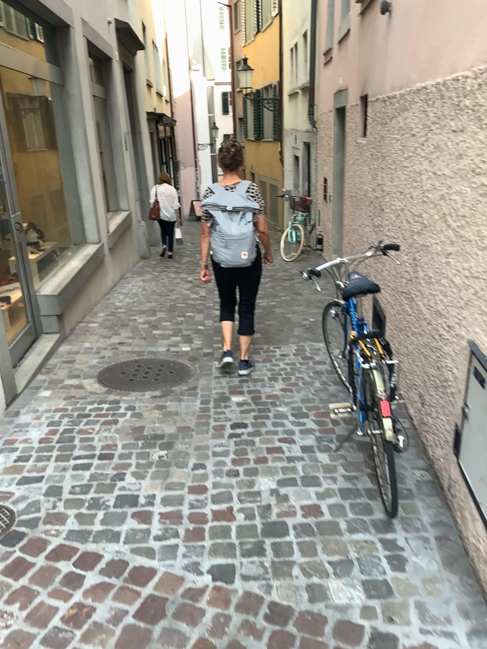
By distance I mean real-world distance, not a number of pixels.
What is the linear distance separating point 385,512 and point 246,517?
0.58 metres

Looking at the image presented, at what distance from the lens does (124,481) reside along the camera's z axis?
2475 mm

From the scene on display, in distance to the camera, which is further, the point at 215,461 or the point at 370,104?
the point at 370,104

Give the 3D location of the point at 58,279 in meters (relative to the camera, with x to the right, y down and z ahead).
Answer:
(-1.69, -0.35, 4.98)

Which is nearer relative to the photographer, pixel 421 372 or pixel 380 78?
pixel 421 372

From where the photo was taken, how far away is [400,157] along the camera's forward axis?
10.5ft

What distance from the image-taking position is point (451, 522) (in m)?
2.18

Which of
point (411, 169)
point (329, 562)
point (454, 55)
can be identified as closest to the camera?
point (329, 562)

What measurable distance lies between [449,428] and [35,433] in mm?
2102

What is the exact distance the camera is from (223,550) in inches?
80.2

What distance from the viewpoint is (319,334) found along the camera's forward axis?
181 inches

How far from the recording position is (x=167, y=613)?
1.76 meters

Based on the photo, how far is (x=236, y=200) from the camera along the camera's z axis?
3477mm

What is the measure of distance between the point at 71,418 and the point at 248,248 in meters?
1.53

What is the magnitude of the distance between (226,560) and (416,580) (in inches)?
26.5

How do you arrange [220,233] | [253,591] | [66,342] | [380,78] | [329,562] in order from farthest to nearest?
[66,342] > [380,78] > [220,233] > [329,562] > [253,591]

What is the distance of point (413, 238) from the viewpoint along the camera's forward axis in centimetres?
292

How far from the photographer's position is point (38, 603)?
5.92 feet

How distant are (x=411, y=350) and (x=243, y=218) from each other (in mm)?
1358

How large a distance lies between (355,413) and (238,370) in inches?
61.9

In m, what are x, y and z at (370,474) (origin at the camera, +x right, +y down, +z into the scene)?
(0.59, 0.73, 2.52)

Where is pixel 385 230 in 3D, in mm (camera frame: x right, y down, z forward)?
(1005, -609, 3805)

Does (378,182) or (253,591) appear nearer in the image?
(253,591)
